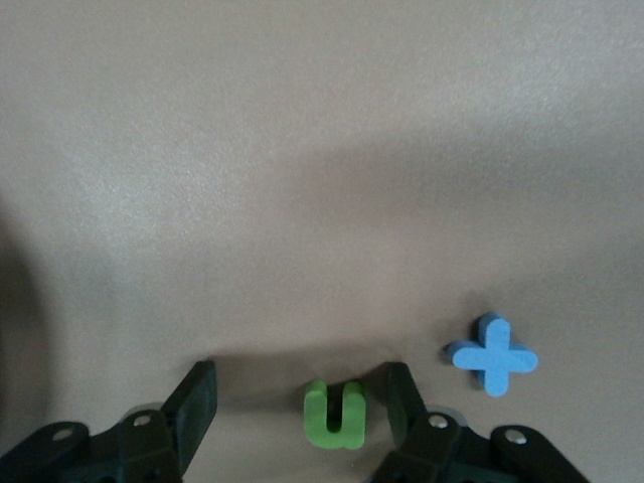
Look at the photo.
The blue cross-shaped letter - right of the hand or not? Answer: Yes
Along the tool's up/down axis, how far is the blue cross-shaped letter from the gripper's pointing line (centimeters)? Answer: 2.4 cm up
